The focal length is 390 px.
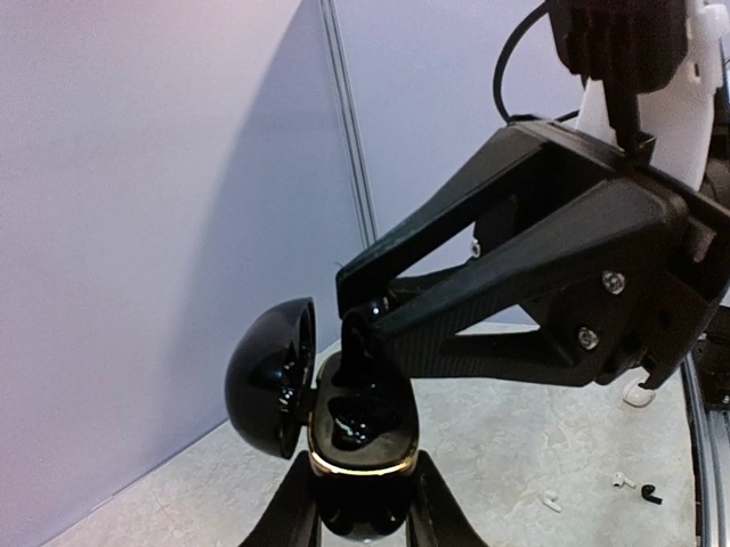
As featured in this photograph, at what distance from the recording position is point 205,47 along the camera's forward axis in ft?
1.943

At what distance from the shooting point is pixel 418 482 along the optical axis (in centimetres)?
7.5

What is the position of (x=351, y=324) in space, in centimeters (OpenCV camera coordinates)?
(-0.2, 1.4, 9.8)

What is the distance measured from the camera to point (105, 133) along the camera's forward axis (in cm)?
46.6

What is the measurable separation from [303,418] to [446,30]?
85.9 cm

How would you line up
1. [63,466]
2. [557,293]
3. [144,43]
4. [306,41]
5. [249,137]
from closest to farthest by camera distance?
[557,293]
[63,466]
[144,43]
[249,137]
[306,41]

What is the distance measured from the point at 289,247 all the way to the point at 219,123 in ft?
0.935

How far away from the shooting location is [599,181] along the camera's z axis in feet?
0.311

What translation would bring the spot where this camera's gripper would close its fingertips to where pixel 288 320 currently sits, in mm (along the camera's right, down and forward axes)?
(-18, -40, 1)

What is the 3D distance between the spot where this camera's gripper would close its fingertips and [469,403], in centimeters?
52.1

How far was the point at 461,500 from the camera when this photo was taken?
38.5 cm

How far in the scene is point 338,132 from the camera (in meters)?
0.911

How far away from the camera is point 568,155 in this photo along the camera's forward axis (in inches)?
4.03

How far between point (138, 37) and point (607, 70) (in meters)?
0.669

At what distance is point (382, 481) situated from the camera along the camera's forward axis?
0.070 metres

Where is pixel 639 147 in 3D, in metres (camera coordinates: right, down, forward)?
(0.086, -0.037, 0.095)

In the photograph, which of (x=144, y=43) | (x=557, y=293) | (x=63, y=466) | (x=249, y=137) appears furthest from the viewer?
(x=249, y=137)

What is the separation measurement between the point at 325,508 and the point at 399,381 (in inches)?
1.39

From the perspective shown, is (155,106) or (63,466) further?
(155,106)

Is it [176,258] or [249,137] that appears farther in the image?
[249,137]

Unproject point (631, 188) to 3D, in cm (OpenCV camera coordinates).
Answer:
(6.9, -2.0, 8.2)

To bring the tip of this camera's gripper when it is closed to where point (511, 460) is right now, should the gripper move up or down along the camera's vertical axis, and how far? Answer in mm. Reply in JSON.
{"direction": "down", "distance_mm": 192}

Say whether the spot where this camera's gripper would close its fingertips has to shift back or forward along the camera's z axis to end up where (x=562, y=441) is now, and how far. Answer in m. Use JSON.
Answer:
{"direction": "forward", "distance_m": 0.336}

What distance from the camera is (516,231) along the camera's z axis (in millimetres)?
117

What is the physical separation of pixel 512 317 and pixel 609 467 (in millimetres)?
450

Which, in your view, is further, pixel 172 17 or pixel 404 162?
pixel 404 162

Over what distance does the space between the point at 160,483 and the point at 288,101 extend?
75.9 cm
